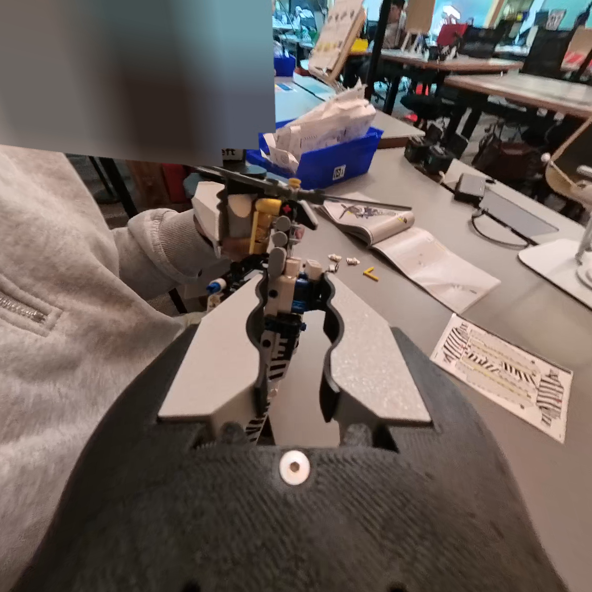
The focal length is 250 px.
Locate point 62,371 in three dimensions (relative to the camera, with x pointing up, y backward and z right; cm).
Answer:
(-5.5, -18.3, -17.2)

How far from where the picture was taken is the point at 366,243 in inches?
19.25

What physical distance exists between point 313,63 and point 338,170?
93.4 cm

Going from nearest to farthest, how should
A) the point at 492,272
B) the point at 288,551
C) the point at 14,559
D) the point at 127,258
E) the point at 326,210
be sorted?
the point at 288,551 < the point at 14,559 < the point at 127,258 < the point at 492,272 < the point at 326,210

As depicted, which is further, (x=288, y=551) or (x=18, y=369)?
(x=18, y=369)

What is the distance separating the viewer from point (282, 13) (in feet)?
15.912

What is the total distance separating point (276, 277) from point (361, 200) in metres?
0.465

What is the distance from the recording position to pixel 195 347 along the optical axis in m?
0.083

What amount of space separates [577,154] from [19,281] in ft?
2.194

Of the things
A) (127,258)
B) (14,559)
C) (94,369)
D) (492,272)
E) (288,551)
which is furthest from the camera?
(492,272)

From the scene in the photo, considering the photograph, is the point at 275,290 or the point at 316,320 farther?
the point at 316,320

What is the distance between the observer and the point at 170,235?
330 mm

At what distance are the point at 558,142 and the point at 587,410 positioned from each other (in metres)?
1.841

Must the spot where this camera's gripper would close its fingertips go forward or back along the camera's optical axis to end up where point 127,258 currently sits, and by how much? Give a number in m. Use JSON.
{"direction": "forward", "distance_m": 0.192}

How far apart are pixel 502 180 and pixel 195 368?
2996 mm

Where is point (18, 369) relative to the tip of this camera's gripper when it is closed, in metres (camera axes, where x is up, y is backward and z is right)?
(-0.061, -0.004, -0.176)

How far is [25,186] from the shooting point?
19.3 cm

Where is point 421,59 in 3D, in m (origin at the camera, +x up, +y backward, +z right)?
(1.923, -2.021, 1.020)

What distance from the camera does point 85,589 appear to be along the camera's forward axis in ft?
0.120

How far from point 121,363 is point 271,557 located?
25.4 cm

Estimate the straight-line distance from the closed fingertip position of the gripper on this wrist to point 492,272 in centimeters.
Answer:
45.3

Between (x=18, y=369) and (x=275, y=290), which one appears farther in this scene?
(x=18, y=369)

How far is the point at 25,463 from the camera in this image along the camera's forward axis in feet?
0.473

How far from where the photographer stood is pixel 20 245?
175mm

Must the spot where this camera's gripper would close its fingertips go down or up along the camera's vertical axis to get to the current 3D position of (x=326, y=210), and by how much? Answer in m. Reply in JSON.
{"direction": "up", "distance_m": 0.172}

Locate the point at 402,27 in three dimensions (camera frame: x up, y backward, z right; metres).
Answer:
(2.845, -2.636, 1.127)

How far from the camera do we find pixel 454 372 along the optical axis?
310 mm
